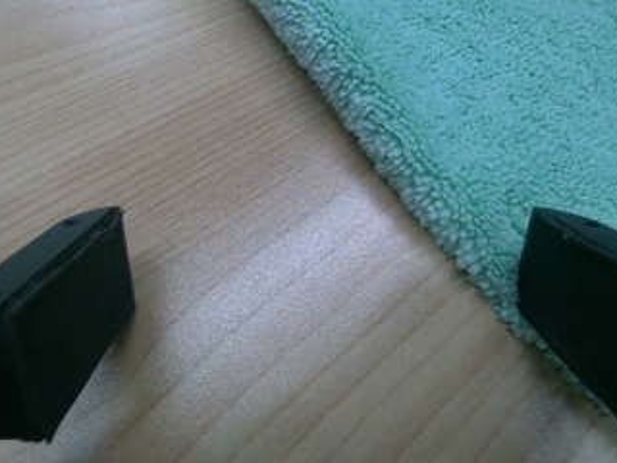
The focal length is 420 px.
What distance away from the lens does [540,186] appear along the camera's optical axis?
10.2 centimetres

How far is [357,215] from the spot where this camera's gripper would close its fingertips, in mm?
13

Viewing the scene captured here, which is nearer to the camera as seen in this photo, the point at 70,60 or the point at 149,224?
the point at 149,224

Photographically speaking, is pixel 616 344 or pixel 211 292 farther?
pixel 211 292

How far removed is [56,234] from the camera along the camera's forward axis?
0.072m

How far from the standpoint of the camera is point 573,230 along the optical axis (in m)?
0.077

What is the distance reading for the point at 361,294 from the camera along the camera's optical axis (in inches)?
3.90

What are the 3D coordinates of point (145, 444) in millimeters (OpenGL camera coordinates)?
(-33, -43, -84)

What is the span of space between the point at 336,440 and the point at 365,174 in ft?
0.211

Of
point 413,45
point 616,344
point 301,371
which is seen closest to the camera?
point 616,344

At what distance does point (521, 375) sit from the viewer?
94 millimetres

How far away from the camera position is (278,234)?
0.104 m

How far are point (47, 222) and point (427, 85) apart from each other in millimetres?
103

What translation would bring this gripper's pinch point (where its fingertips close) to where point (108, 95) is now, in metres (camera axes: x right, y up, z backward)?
(-0.065, 0.046, -0.006)

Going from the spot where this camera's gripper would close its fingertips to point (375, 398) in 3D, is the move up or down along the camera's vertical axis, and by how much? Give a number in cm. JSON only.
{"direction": "down", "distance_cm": 2.9}

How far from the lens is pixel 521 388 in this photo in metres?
0.093

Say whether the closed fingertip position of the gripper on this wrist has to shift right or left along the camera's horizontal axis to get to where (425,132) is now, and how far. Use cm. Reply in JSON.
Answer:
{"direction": "right", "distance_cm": 2.2}

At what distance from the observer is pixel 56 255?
0.213 feet

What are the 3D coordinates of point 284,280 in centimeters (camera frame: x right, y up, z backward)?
(-0.6, -1.2, -9.9)

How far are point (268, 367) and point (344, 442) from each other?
22 millimetres

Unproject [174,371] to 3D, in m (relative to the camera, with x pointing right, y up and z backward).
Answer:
(-0.029, -0.030, -0.090)

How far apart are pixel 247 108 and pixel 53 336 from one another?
80 millimetres

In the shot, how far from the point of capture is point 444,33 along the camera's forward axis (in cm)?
12.1

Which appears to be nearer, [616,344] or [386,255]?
[616,344]

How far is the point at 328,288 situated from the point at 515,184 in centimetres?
5.1

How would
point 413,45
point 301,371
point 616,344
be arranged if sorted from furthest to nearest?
point 413,45 → point 301,371 → point 616,344
